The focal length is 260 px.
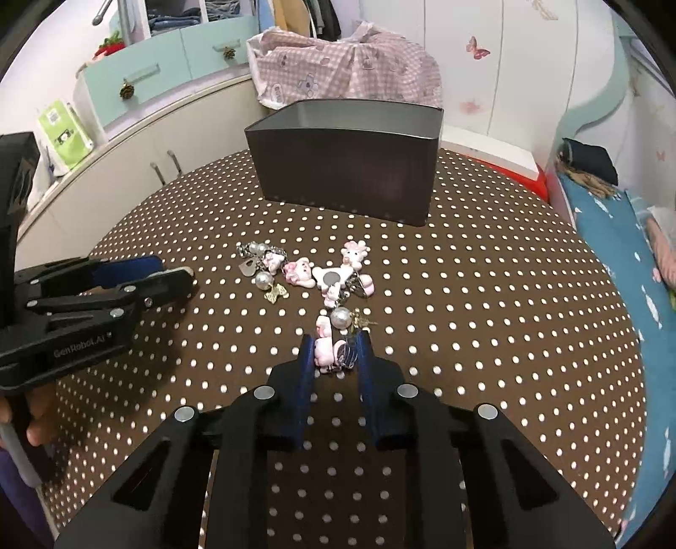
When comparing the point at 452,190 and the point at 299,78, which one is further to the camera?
the point at 299,78

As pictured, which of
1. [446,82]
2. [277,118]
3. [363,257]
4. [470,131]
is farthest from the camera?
[470,131]

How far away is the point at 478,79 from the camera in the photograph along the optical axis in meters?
0.872

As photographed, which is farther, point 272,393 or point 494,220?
point 494,220

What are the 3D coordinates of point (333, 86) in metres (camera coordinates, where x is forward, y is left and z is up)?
(0.635, -0.003, 0.595)

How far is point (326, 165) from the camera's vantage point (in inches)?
6.70

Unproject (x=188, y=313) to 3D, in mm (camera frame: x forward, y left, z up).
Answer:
(152, 94, -21)

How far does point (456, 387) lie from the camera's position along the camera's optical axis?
109 mm

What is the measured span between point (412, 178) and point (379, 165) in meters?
0.023

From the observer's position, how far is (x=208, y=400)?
4.54 inches

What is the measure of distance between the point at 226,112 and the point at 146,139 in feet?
1.059

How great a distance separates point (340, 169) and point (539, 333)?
0.551 ft

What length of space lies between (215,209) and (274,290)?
127 millimetres

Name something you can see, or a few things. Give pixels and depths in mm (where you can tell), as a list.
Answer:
- dark open box (347, 160): 161 mm
- bracelet (333, 352)

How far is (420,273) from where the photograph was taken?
15.5cm

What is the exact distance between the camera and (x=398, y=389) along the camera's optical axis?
0.238 feet

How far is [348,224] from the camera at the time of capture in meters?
0.188

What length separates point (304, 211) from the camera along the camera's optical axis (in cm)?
20.3
